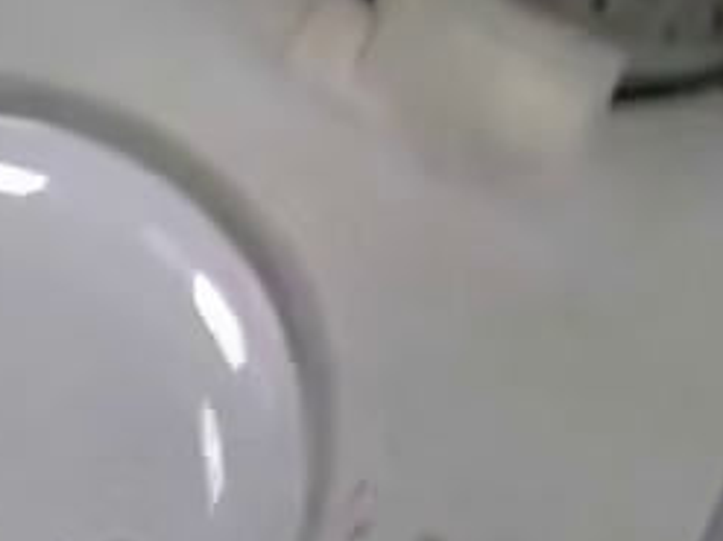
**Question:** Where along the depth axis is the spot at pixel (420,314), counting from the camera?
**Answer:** 20.3 in.

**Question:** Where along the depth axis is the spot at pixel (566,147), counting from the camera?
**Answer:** 12.9 in.

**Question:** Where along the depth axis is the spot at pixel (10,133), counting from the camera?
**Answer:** 17.0 in.

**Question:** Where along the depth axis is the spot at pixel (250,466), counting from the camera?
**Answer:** 18.5 in.

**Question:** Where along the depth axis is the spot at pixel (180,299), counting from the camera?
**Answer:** 18.1 in.

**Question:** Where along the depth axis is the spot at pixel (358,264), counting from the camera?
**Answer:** 20.0 in.

